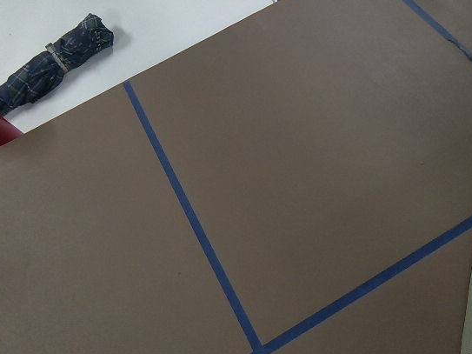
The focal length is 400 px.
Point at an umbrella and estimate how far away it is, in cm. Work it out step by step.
Position in the image: (43, 72)
Endpoints: (38, 55), (59, 82)
Span in the image = sqrt((59 - 38)^2 + (82 - 55)^2) = 34 px
True span ≈ 5.7 cm
Distance = focal length * true span / span in the image = 400 * 5.7 / 34 = 67.1 cm
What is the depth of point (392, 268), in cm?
41.6
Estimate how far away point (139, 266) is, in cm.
45.4
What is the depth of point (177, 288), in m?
0.437
